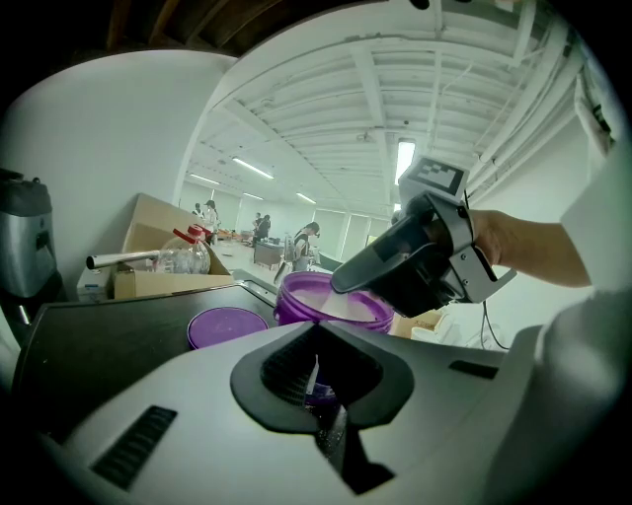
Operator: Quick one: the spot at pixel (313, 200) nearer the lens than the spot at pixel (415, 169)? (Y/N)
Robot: N
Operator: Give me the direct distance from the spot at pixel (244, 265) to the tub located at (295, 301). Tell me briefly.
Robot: Approximately 464.7 centimeters.
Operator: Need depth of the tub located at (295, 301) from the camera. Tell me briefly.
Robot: Its depth is about 15.2 centimeters.
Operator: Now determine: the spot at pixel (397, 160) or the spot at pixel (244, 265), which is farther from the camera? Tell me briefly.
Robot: The spot at pixel (244, 265) is further away.
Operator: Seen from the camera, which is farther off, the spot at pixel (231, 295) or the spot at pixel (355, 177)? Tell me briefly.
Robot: The spot at pixel (355, 177) is farther.
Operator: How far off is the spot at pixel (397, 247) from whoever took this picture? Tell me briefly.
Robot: The spot at pixel (397, 247) sits about 12.5 centimeters away.
